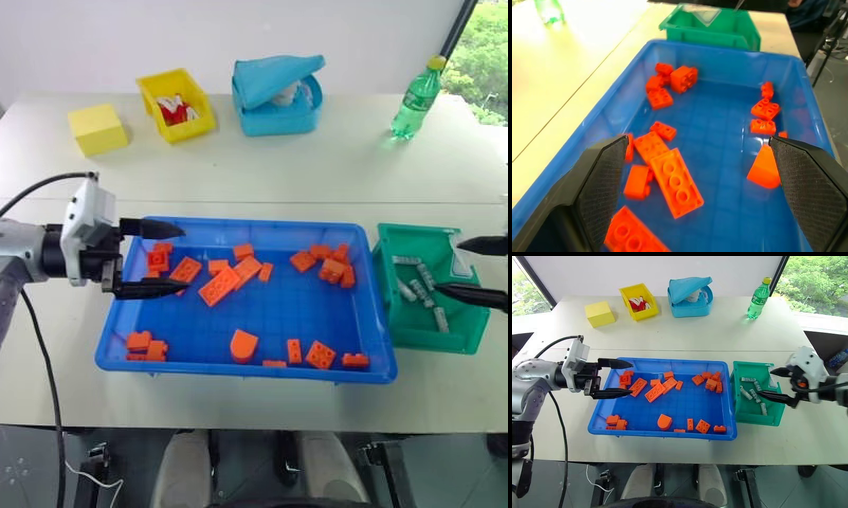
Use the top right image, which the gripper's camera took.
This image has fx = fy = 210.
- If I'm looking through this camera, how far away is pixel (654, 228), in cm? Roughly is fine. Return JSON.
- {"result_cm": 19}
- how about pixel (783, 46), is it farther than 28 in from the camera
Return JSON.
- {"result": false}
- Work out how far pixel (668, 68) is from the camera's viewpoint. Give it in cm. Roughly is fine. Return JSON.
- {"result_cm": 33}
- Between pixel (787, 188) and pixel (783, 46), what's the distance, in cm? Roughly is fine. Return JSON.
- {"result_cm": 47}
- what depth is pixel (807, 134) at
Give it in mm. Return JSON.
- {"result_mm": 213}
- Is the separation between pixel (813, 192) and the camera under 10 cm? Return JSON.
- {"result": true}
